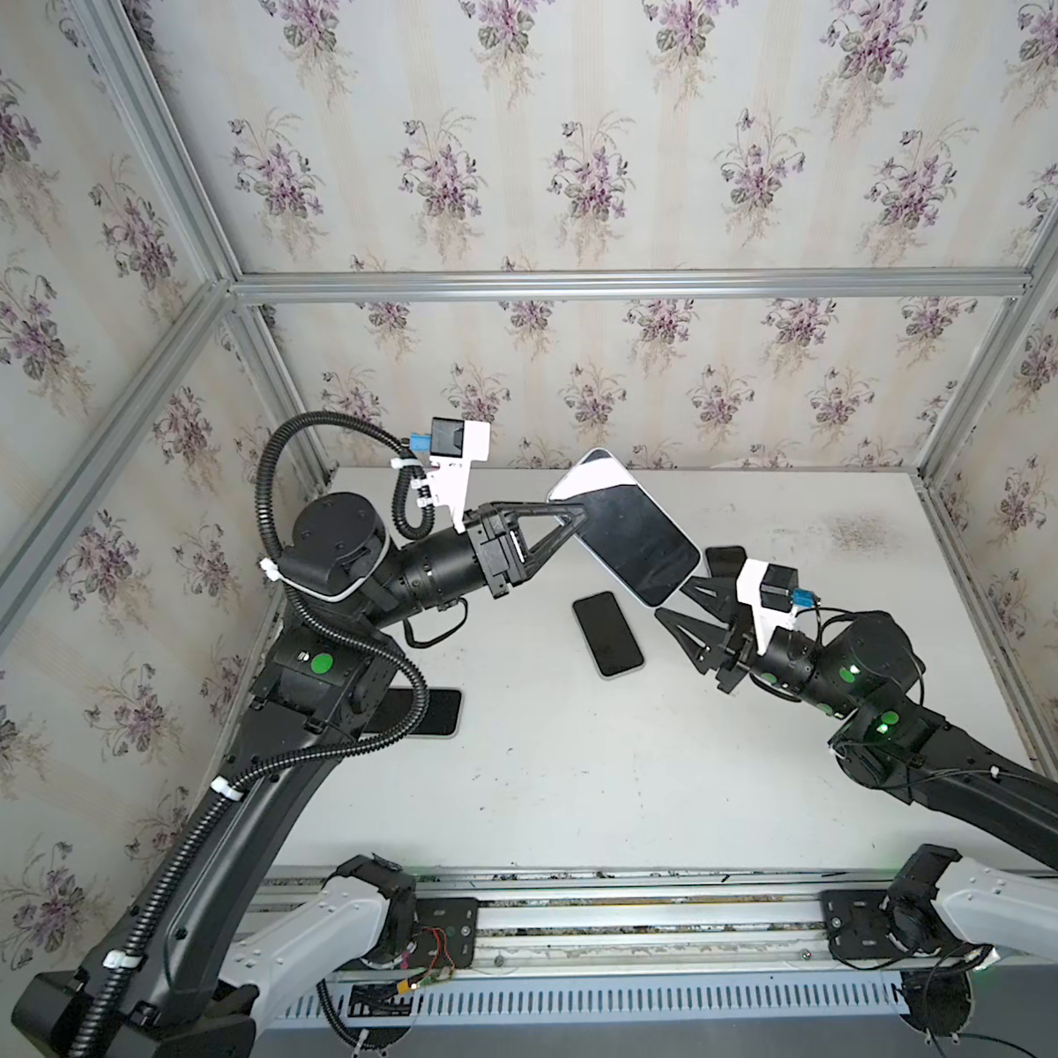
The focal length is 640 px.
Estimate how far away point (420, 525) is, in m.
0.52
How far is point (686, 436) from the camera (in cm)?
123.9
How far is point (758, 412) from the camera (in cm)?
121.2
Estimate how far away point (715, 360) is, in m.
1.14
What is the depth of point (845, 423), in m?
1.23
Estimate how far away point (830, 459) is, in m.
1.28
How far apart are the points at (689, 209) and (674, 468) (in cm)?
48.3
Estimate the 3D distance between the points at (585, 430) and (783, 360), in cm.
38.0
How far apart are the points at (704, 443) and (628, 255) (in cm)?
39.3
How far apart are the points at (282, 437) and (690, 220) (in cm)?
74.7
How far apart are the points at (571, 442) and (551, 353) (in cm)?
18.1
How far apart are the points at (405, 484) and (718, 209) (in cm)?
70.2
